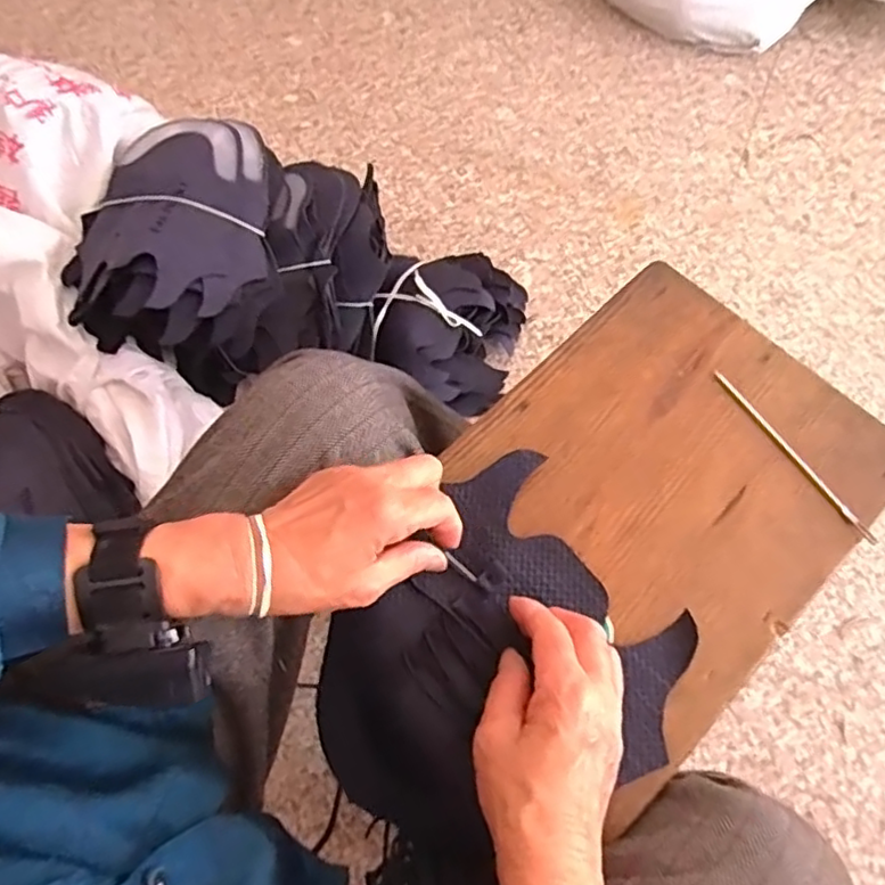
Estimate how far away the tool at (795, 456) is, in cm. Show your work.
Edges: (713, 372), (873, 543)
Actual size across the line of sight ≈ 15.7 cm
Apparent size = √((873 − 713)² + (543 − 372)²) = 234 px
Focal length ≈ 690 px
Distance = focal length × actual size / apparent size = 690 × 15.7 / 234 = 46.3 cm
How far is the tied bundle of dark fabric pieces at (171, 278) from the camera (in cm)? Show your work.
Edges: (214, 119), (214, 401)
Actual size across the line of sight ≈ 31.2 cm
Apparent size = 401 − 119 = 282 px
Distance = focal length × actual size / apparent size = 690 × 31.2 / 282 = 76.3 cm
